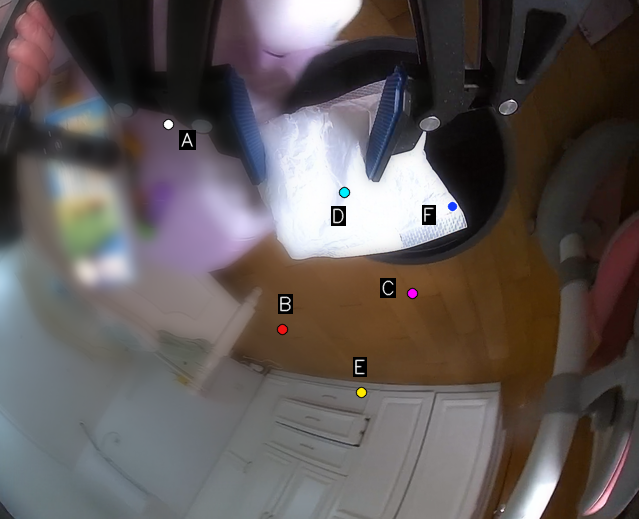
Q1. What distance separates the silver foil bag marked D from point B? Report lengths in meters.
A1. 1.729 m

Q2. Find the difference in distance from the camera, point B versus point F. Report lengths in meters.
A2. 1.622 m

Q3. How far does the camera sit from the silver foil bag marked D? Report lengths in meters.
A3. 0.116 m

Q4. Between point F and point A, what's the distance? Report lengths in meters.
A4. 0.199 m

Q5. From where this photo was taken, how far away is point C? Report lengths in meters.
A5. 1.006 m

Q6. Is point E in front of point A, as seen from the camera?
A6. Nope

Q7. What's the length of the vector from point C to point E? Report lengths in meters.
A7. 1.210 m

